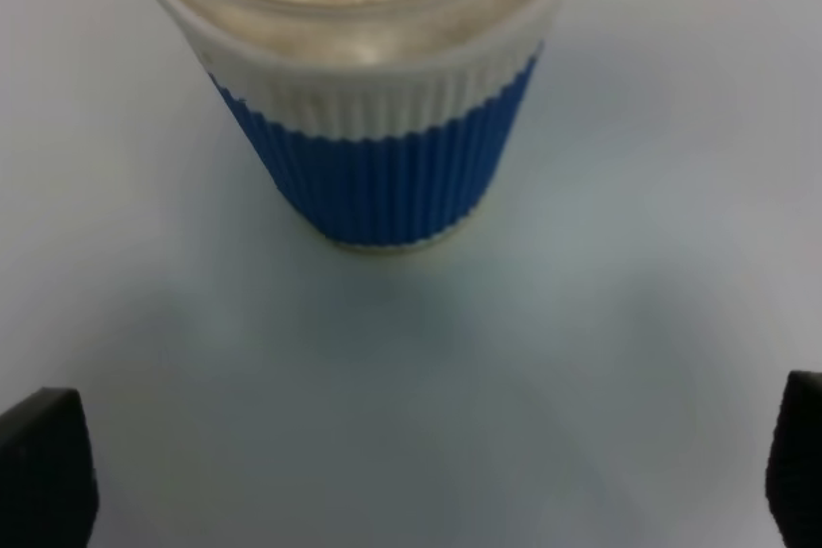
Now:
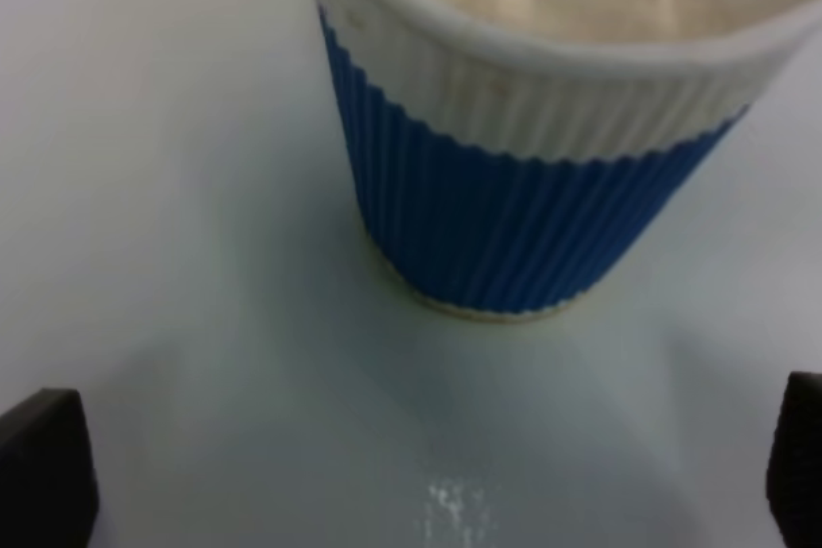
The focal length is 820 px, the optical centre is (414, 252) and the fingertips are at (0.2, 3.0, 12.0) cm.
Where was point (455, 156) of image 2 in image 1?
[307, 145]
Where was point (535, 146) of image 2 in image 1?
[360, 131]
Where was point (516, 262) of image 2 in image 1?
[389, 208]
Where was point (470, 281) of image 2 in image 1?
[360, 227]
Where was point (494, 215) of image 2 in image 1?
[354, 179]
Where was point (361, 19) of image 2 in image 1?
[210, 57]
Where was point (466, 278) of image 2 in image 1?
[356, 226]
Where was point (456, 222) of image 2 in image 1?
[330, 186]
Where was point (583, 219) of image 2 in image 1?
[424, 169]
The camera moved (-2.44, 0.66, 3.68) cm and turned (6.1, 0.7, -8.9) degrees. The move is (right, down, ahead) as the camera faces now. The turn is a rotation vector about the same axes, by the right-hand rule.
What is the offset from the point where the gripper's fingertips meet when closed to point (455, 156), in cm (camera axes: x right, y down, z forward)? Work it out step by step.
Same point in image 1: (307, 145)
Lens distortion: small
Without the rotation = (307, 145) rotated by (-6.1, -0.7, 8.9) degrees = (309, 217)
Disparity in x = 309 - 455 = -146 px
Pixels from centre = 309 - 414 = -105 px
Depth = (focal length * move right - pixels from centre * move ahead) / disparity = (820 * (-2.44) - (-105) * 3.68) / (-146) = (-2000.8 - (-386.4)) / (-146) = -1614.4 / (-146) = 11.1 cm
Right of the camera = (x - centre x) * depth / focal length = (455 - 414) * 11.1 / 820 = 0.6 cm
Down from the camera = (y - centre y) * depth / focal length = (156 - 252) * 11.1 / 820 = -1.3 cm
From the fingertips = (right, down, depth) - fingertips = (0.6, -1.3, 11.1) - (0.2, 3.0, 12.0) = (0.4, -4.3, -0.9) cm
Is that point where the fingertips would close? no
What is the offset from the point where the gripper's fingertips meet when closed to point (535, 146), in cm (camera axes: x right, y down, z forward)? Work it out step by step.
Same point in image 1: (360, 131)
Lens distortion: small
Without the rotation = (360, 131) rotated by (-6.1, -0.7, 8.9) degrees = (363, 211)
Disparity in x = 363 - 535 = -172 px
Pixels from centre = 363 - 414 = -51 px
Depth = (focal length * move right - pixels from centre * move ahead) / disparity = (820 * (-2.44) - (-51) * 3.68) / (-172) = (-2000.8 - (-187.68)) / (-172) = -1813.12 / (-172) = 10.5 cm
Right of the camera = (x - centre x) * depth / focal length = (535 - 414) * 10.5 / 820 = 1.5 cm
Down from the camera = (y - centre y) * depth / focal length = (146 - 252) * 10.5 / 820 = -1.4 cm
From the fingertips = (right, down, depth) - fingertips = (1.5, -1.4, 10.5) - (0.2, 3.0, 12.0) = (1.3, -4.4, -1.5) cm
Is that point where the fingertips would close? no
